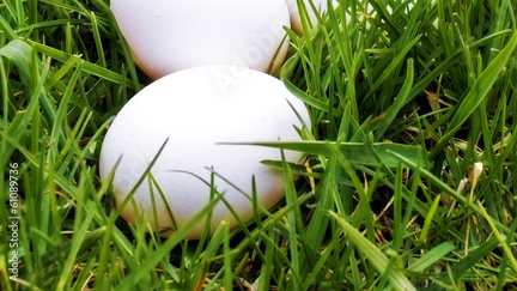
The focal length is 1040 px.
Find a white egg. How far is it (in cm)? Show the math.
Location: (202, 145)
Endpoints: (104, 179), (303, 107)
Size in pixels = √((303 - 104)² + (179 - 107)²) = 212 px
Real size ≈ 5.5 cm
Distance = focal length · real size / size in pixels = 1040 · 5.5 / 212 = 27.0 cm
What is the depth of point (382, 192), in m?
0.295
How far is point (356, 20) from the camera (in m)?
0.300
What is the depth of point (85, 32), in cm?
33.4
